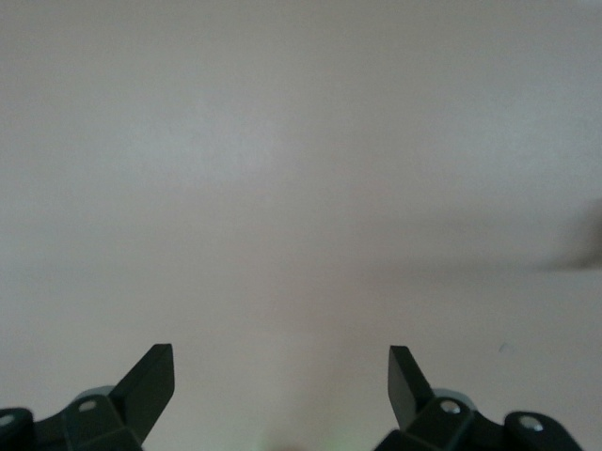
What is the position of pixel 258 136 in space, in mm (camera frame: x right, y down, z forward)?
(-78, -159, 624)

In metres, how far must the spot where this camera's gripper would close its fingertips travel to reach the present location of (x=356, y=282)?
0.496

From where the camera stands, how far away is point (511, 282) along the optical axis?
0.628m

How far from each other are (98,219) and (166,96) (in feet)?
0.844

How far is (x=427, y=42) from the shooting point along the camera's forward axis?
0.583 m

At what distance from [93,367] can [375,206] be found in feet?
2.059

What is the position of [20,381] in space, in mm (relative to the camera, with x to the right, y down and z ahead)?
(-570, 307, 727)

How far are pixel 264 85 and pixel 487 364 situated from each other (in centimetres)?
62.8

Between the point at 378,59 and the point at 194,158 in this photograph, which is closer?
the point at 378,59

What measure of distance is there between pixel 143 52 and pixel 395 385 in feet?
2.211

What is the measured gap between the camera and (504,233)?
0.617 metres

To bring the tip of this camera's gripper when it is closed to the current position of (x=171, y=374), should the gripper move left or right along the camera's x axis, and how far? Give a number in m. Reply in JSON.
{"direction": "left", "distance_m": 0.047}

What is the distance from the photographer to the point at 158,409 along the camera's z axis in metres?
0.135

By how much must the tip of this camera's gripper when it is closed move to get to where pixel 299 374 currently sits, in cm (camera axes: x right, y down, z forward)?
(0.2, 21.0, 51.9)

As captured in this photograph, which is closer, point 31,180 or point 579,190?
point 579,190

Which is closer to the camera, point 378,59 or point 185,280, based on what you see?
point 378,59

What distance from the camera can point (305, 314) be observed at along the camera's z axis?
0.664 metres

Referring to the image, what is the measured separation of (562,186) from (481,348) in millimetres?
310

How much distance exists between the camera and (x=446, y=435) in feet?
0.306

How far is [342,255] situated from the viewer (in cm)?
64.3

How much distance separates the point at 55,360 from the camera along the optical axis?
28.13 inches

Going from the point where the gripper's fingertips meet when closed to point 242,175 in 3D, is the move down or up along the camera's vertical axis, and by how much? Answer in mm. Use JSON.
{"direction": "up", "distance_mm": 157}

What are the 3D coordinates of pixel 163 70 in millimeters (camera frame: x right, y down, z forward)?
(-241, -271, 619)

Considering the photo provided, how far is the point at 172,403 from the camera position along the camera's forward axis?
0.712m

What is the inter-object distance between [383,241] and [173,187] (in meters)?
0.382
